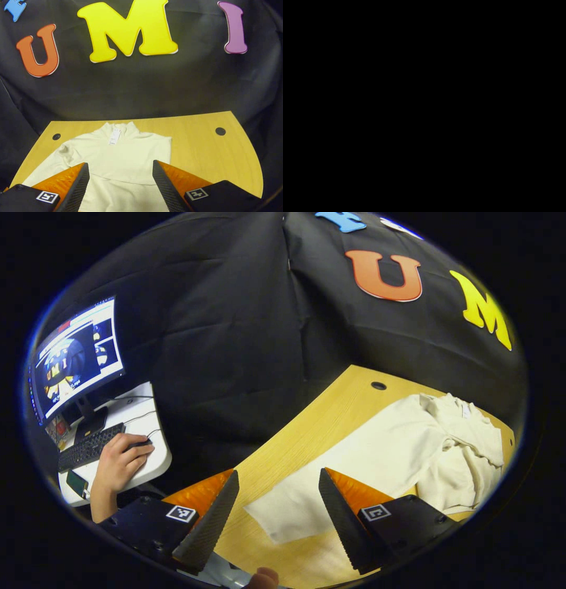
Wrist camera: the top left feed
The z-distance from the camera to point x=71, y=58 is 50.7 cm.
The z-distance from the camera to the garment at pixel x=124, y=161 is 47.1 cm.
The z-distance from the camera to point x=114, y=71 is 55.6 cm.
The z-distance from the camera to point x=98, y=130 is 63.6 cm.
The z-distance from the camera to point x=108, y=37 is 45.9 cm.
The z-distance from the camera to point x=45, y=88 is 60.6 cm.
